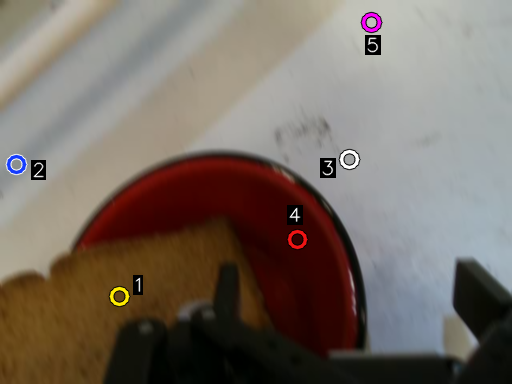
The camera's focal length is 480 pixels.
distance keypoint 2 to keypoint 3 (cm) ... 25.4
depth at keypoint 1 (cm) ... 22.9
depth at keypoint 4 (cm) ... 23.7
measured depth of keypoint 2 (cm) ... 37.3
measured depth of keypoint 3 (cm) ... 28.2
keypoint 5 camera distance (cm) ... 30.8
